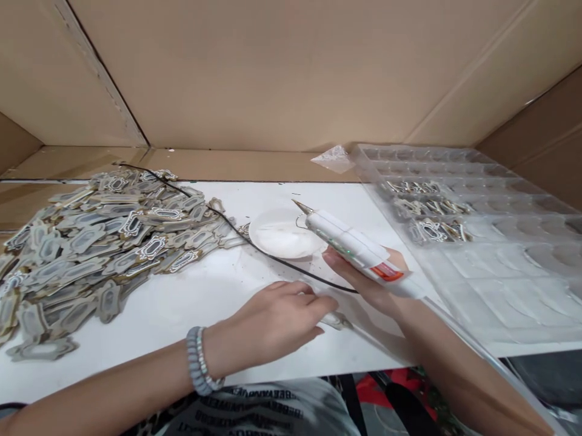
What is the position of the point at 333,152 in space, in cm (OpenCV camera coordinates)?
(11.1, -23.4, 52.5)

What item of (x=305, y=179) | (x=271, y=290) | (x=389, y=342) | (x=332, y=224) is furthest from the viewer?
(x=305, y=179)

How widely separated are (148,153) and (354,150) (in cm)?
54.4

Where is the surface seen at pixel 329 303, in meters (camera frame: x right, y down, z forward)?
(0.041, 0.123, 0.216)

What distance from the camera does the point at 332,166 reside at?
51.8cm

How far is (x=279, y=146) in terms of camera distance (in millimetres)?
537

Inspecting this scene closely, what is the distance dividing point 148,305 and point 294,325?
188mm

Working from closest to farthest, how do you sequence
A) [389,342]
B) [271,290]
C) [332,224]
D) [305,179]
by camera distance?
[332,224] → [271,290] → [389,342] → [305,179]

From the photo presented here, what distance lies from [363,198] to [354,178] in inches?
3.36

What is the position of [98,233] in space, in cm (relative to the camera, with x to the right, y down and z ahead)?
(-24.3, 2.5, 21.2)

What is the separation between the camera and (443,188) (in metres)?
0.465

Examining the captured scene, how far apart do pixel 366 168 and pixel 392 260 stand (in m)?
0.388

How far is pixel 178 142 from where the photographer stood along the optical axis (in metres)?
0.463

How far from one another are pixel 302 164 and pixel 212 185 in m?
0.244

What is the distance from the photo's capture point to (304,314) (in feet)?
0.625

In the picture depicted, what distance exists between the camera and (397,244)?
0.373 m

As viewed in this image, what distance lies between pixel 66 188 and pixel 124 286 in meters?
0.322

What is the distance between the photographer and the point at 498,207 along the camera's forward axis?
0.483m

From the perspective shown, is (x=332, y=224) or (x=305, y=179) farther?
(x=305, y=179)

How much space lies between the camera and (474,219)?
1.394 ft

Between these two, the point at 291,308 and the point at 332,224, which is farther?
the point at 291,308

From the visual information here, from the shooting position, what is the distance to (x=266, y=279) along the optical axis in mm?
278
